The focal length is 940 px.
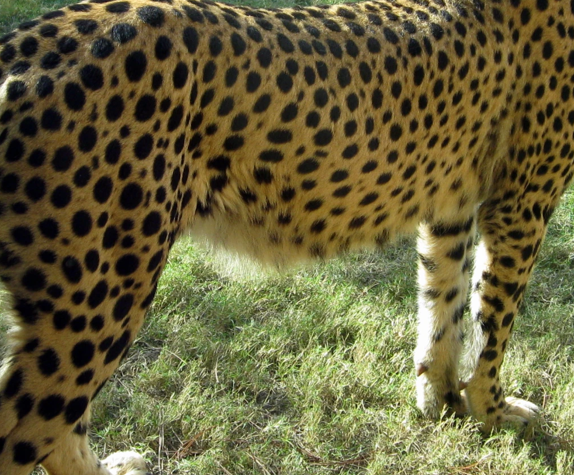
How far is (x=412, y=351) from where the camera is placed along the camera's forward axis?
13.6ft

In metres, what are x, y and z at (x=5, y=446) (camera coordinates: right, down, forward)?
(-0.74, 0.55, 2.49)

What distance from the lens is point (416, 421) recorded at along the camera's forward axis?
3.81 metres

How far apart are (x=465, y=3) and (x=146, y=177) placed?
1.60 m

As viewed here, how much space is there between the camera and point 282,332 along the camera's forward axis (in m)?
4.10

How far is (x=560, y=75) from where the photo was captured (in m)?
3.56

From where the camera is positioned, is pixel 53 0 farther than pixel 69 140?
Yes

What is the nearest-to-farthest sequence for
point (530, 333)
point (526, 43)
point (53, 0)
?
point (526, 43) → point (530, 333) → point (53, 0)

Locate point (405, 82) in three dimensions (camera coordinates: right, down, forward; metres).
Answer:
(0.40, -0.52, 3.15)

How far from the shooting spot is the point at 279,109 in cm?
278

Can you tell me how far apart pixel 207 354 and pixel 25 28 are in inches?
70.4

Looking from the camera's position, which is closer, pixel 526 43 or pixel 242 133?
pixel 242 133

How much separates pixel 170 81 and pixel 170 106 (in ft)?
0.22

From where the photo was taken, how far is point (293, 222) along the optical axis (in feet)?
9.86

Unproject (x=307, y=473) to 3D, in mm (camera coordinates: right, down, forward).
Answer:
(72, 835, 3420)

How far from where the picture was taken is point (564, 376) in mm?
4051

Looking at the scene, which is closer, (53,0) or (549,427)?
(549,427)

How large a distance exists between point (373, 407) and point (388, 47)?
4.88ft

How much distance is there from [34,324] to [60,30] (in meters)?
0.79

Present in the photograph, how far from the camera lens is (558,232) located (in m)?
5.00

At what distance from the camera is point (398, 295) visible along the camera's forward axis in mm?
4481

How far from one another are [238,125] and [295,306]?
171 centimetres

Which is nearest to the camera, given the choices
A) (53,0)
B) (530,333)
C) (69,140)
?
(69,140)
